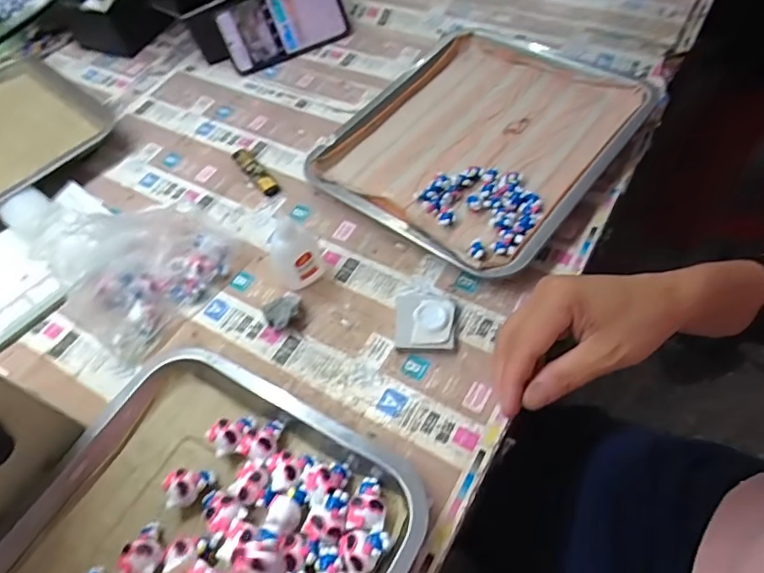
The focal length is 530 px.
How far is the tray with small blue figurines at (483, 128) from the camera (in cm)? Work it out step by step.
Endpoints: (306, 175), (662, 90)
Real size ≈ 39.4 cm
Size in pixels = √((662 − 306)² + (175 − 90)²) = 366 px
Depth = focal length × real size ÷ size in pixels = 530 × 39.4 ÷ 366 = 57.1 cm
